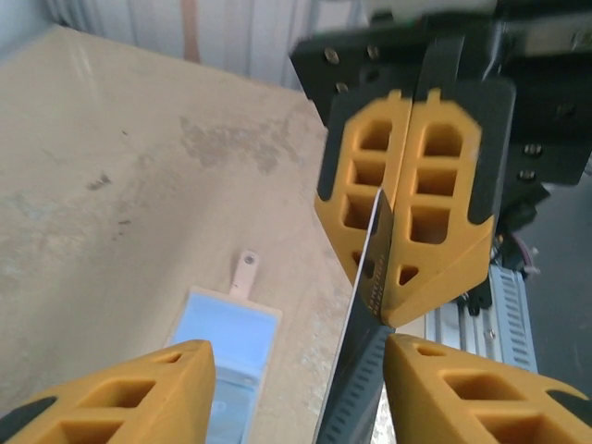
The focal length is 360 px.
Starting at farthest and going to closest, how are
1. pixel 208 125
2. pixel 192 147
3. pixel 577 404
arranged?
pixel 208 125
pixel 192 147
pixel 577 404

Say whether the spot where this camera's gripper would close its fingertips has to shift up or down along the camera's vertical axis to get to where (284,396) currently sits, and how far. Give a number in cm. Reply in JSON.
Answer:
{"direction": "down", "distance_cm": 13.5}

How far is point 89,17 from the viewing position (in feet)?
2.332

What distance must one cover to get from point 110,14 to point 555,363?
916 millimetres

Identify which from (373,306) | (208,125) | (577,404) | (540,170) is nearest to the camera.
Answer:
(577,404)

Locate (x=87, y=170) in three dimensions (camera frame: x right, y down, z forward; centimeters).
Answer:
(-27.0, -6.4, 47.1)

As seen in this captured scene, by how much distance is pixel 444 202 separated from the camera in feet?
0.319

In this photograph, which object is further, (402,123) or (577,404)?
(402,123)

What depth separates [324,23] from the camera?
2.045 feet

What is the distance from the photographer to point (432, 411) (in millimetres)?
63

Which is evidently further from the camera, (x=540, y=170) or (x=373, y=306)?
(x=540, y=170)

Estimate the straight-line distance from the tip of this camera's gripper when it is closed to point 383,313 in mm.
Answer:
27

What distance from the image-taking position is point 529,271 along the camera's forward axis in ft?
1.588

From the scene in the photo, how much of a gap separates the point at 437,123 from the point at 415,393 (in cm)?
7.1

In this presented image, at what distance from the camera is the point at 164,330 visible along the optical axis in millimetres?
364

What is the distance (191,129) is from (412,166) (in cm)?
50.1

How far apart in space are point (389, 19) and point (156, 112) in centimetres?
50.4

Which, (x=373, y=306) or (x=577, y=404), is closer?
(x=577, y=404)

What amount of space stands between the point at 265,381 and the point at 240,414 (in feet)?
0.122

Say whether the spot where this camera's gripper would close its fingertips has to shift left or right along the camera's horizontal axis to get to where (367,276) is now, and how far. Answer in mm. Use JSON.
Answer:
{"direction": "right", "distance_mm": 18}

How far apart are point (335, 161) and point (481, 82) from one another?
0.046 metres

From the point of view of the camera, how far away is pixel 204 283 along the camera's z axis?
0.402 m

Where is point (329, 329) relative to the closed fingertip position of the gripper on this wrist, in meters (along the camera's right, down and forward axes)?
(0.040, 0.086, 0.299)

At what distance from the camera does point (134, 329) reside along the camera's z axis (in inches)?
14.17

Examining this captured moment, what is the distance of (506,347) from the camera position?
41.1 cm

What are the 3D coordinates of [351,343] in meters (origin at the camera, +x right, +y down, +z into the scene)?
(0.014, 0.030, 0.088)

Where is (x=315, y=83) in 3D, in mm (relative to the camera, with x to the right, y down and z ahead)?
(9, -53, 140)
